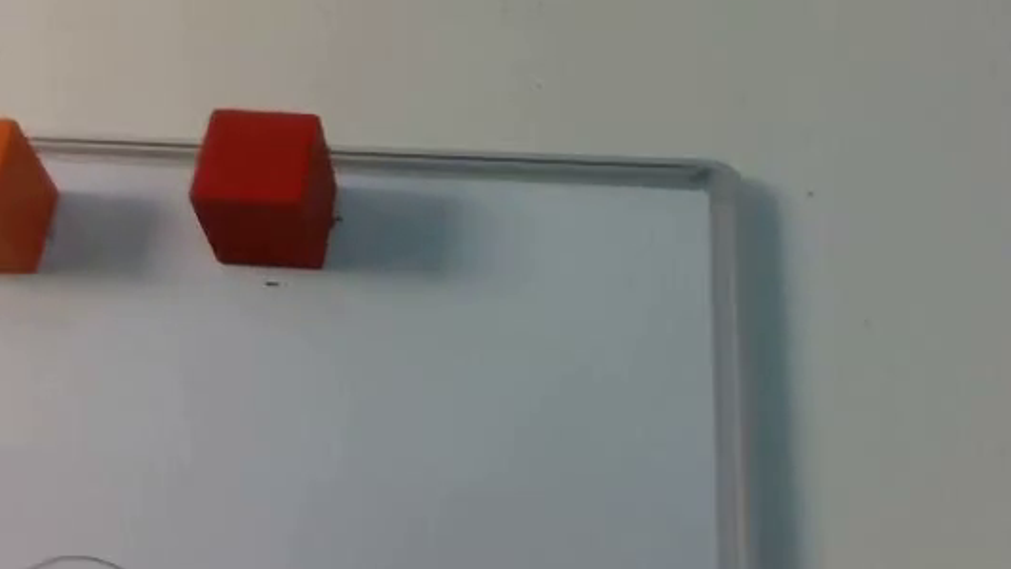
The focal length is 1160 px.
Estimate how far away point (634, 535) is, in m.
0.466
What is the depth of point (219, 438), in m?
0.494
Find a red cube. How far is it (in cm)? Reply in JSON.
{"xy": [261, 181], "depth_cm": 49.0}
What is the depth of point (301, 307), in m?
0.524
